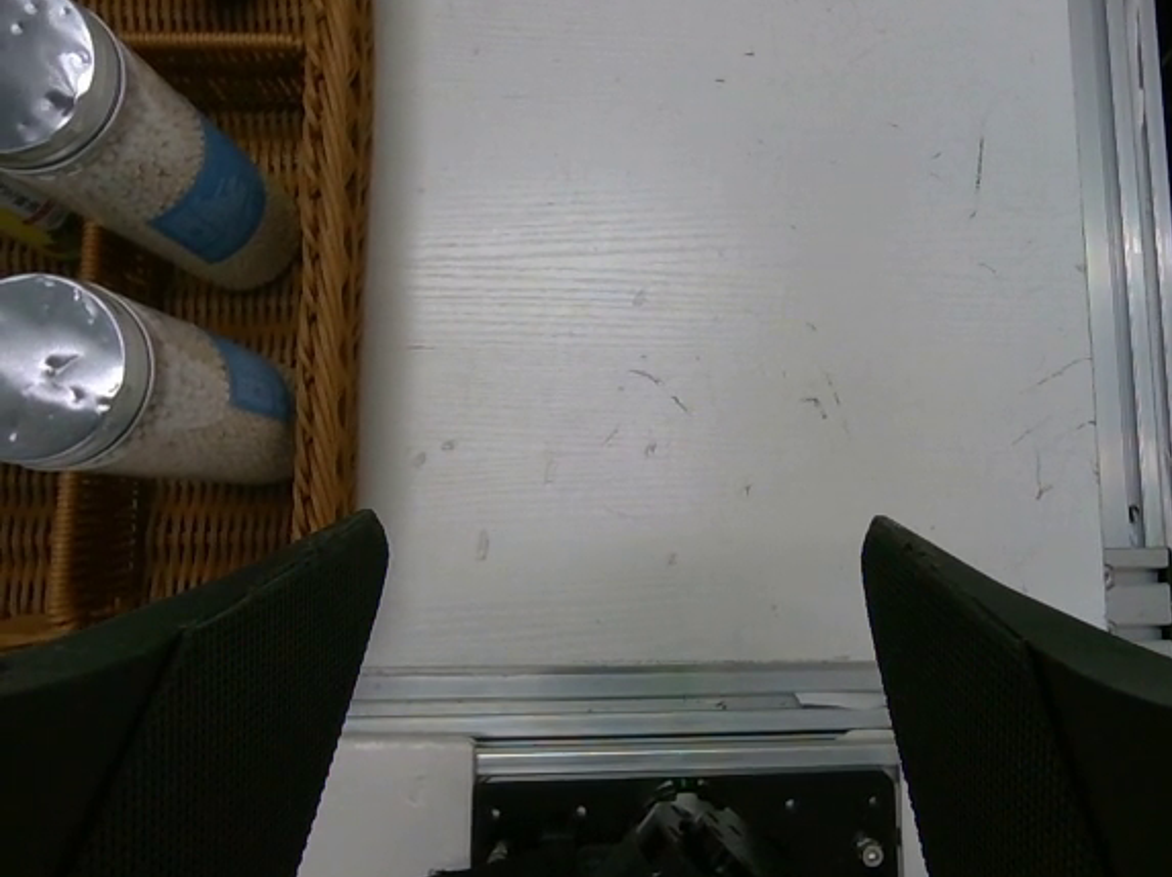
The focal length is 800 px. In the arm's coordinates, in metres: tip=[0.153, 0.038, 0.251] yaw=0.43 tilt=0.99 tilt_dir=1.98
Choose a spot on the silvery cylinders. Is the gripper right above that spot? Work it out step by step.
Silvery cylinders: at (123, 137)
Where the gripper would land: (626, 530)
Offset right in the image: about -0.166 m
Offset up in the image: about 0.128 m
Image right, in the arm's axes = (cos(yaw), sin(yaw)) = (cos(0.43), sin(0.43)) = (0.909, 0.417)
Image up, in the arm's axes = (-sin(yaw), cos(yaw)) = (-0.417, 0.909)
Move = offset right * image right + offset up * image up = -0.166 * (0.909, 0.417) + 0.128 * (-0.417, 0.909) = (-0.204, 0.047) m
Target = tip + move = (0.153, 0.038) + (-0.204, 0.047) = (-0.051, 0.085) m
Length of the move = sqrt((-0.204)^2 + 0.047^2) = 0.209 m
Lined up (within 0.02 m)? 0.209 >= 0.02, so no
